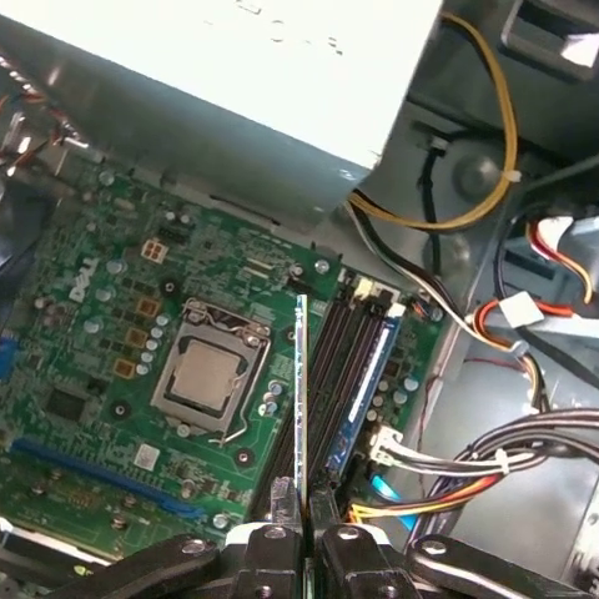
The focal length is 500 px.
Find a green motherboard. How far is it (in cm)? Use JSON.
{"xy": [121, 429], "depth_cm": 28.0}
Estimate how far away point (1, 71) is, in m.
0.19
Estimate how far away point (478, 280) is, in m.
0.30
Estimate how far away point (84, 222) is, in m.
0.28
